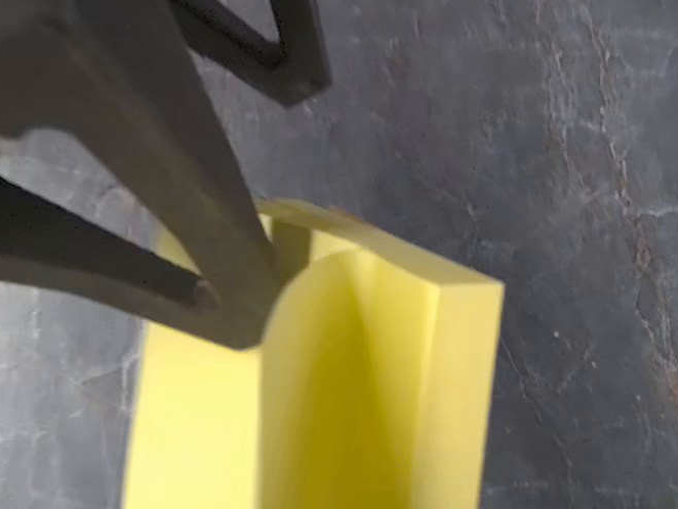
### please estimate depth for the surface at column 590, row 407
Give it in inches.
I'd say 10.6 inches.

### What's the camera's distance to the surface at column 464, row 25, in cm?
Close to 28.7 centimetres.

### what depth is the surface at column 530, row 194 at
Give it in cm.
Looks like 27.9 centimetres.

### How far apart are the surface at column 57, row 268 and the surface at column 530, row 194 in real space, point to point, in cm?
About 21.9 centimetres apart.

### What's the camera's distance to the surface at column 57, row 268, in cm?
9.1 centimetres from the camera.

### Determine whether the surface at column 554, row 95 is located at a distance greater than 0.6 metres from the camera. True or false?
False.

